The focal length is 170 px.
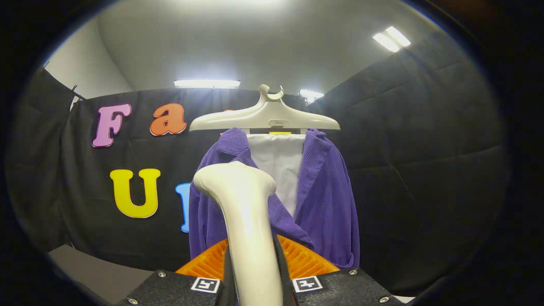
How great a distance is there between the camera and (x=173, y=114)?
0.850 m

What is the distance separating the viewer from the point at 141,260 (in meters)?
0.502

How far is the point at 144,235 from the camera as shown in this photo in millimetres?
579

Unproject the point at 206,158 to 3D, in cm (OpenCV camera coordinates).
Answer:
(-12.8, 1.2, 31.1)

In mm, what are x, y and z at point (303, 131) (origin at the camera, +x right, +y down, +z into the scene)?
(78, -60, 405)

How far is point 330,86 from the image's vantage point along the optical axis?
3.111 meters

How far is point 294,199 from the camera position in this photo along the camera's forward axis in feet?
1.058

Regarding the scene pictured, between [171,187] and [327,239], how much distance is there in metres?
0.776

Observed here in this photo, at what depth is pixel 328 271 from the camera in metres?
0.073

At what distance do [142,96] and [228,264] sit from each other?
3.841ft

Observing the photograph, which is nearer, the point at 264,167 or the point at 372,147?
the point at 264,167

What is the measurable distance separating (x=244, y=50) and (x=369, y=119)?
1.969m

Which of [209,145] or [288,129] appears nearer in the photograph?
[288,129]

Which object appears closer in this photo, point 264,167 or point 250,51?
point 264,167

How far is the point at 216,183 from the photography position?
0.149 m

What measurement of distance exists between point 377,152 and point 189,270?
2.769 ft

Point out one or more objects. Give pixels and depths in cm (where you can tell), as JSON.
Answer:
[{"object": "garment steamer", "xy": [244, 220], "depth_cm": 11.9}, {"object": "white panel", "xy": [279, 163], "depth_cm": 34.9}, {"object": "purple corduroy jacket", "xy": [328, 199], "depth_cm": 32.8}, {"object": "cream hanger", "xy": [266, 117]}]

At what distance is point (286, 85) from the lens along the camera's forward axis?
3008 millimetres
